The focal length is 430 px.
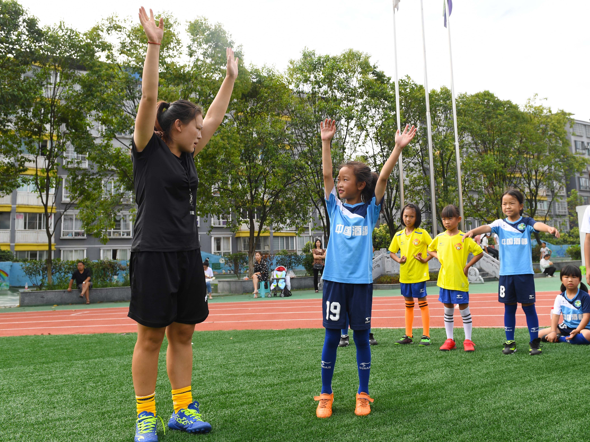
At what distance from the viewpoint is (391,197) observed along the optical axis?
24.7 meters

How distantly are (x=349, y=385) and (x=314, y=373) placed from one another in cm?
54

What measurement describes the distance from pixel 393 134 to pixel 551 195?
99.2ft

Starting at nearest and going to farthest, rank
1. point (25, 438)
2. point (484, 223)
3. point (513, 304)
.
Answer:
point (25, 438) < point (513, 304) < point (484, 223)

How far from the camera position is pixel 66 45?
16.5 m

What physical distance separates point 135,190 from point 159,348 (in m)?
0.93

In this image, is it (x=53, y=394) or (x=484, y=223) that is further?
(x=484, y=223)

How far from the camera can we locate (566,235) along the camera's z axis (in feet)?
139

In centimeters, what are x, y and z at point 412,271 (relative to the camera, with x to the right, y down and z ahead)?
(161, 69, 593)

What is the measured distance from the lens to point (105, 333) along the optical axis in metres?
8.04

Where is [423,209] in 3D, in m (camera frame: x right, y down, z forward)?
(8.07, -0.75, 27.21)

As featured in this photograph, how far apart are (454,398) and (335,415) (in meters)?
0.94

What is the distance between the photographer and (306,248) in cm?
3402

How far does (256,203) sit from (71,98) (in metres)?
8.65

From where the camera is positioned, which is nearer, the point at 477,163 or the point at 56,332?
the point at 56,332

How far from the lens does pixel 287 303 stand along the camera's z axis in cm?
1342

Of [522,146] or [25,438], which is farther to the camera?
[522,146]

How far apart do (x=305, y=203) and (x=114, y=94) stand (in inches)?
390

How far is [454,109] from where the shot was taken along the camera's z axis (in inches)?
804

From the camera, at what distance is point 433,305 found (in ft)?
35.4

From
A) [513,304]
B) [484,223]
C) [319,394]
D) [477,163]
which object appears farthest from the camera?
[484,223]

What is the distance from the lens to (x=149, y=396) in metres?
2.52

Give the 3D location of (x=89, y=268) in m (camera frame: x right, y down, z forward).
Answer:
(-8.00, 1.86, 16.95)
